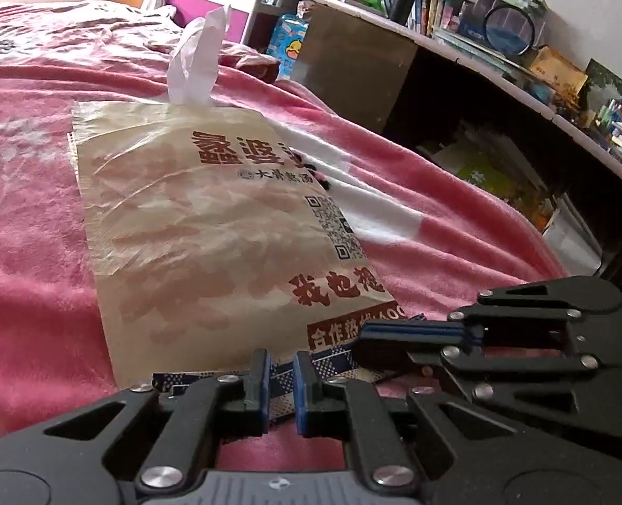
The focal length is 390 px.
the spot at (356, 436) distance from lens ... 8 cm.
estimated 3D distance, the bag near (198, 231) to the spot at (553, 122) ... 78 cm.
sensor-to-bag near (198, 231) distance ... 18 cm.
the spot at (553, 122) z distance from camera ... 67 cm.
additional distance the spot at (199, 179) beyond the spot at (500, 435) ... 13 cm.
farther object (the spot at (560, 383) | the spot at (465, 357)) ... The spot at (465, 357).
